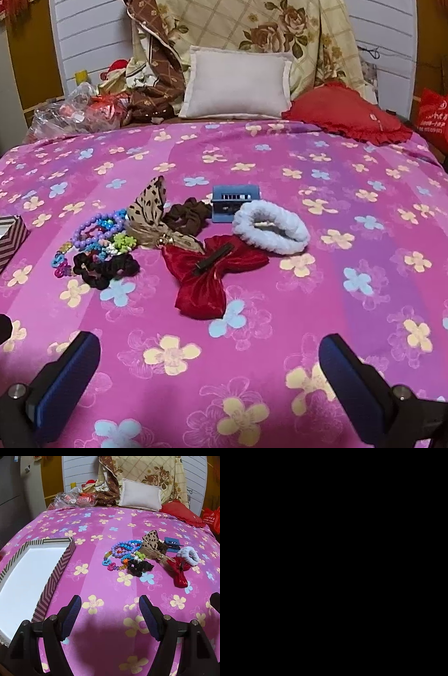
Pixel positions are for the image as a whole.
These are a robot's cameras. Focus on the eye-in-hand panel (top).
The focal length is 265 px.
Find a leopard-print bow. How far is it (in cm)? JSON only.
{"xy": [150, 214], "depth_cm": 29.3}
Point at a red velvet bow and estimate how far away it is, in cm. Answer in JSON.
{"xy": [210, 272], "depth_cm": 24.3}
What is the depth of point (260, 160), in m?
0.467
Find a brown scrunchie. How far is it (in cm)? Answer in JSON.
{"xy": [189, 216], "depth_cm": 31.1}
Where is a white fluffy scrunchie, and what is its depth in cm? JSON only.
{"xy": [271, 227], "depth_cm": 27.7}
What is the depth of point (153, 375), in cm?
19.5
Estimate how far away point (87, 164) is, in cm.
53.8
